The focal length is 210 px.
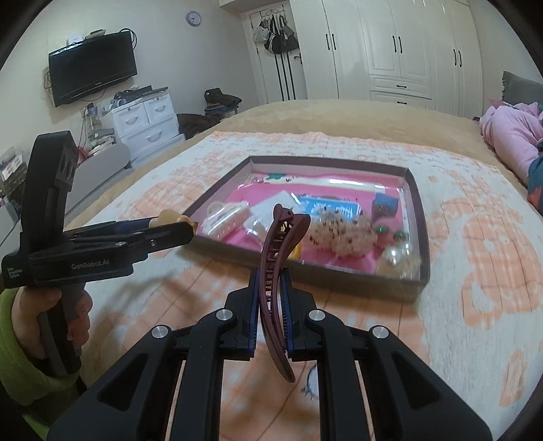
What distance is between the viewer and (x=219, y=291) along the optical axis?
0.690 ft

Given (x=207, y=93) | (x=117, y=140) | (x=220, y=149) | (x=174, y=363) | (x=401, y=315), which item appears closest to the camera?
(x=174, y=363)

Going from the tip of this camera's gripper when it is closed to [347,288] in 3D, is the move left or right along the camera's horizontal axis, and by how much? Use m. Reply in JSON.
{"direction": "right", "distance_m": 0.072}

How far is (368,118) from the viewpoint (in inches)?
28.99

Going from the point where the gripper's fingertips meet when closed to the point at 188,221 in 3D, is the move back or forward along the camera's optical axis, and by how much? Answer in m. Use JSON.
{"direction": "forward", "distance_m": 0.039}

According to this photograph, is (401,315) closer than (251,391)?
No

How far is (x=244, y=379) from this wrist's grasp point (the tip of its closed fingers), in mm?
91

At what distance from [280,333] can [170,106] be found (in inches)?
71.14

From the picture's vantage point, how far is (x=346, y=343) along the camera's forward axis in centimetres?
5.8

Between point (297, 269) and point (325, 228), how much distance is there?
58mm

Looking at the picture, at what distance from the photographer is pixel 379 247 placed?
0.200 meters

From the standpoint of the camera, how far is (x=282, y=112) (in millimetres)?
1012

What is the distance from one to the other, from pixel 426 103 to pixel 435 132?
1.864m

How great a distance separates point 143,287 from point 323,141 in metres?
0.496

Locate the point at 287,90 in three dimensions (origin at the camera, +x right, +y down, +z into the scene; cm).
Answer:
(28.0, -206.1, 274.9)

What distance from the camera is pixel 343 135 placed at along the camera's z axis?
1.781 ft

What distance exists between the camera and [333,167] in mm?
344

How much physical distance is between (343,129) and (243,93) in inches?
106.62

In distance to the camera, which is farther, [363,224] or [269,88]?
[269,88]

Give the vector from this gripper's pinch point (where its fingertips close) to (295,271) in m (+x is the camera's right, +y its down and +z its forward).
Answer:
(0.023, 0.010, 0.065)

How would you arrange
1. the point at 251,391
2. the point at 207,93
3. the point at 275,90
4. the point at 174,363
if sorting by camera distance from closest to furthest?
the point at 174,363 → the point at 251,391 → the point at 207,93 → the point at 275,90

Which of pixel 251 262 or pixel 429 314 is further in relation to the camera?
pixel 251 262

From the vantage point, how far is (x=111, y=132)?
1.038 meters

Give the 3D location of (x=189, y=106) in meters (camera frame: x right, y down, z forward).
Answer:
(-0.875, -1.288, 1.911)

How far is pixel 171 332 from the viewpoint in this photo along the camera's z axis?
0.206 ft

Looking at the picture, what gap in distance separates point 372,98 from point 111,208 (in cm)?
262.0

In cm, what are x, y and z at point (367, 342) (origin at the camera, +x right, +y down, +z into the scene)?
(3.6, 4.4, 6.2)
